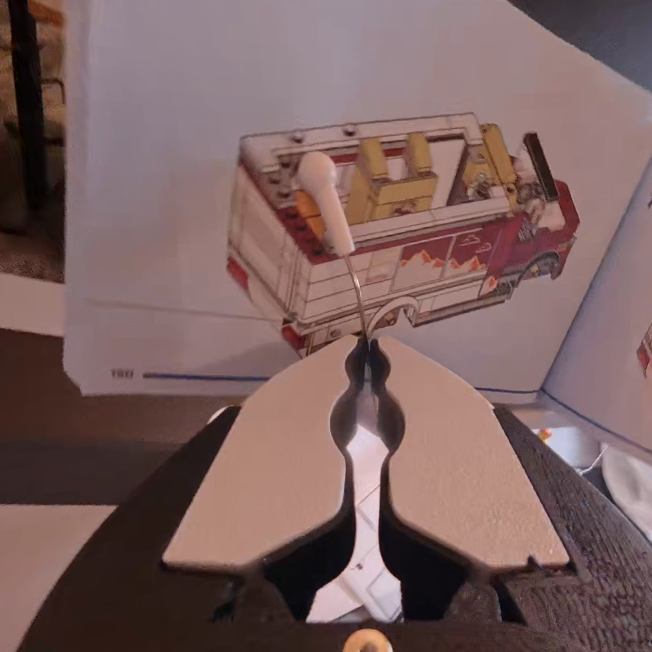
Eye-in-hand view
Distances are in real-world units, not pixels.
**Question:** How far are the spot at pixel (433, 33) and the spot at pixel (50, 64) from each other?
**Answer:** 340.1 cm

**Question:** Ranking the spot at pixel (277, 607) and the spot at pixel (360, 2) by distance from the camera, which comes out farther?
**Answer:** The spot at pixel (360, 2)

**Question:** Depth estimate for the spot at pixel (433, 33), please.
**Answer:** 12.2 cm

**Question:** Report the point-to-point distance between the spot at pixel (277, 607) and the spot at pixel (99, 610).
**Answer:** 2.4 cm

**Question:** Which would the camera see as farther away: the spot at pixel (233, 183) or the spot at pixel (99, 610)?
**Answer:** The spot at pixel (233, 183)

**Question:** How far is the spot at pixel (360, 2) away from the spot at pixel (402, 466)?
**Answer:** 11.1 cm

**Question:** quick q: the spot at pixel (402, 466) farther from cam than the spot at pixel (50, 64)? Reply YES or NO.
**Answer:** NO

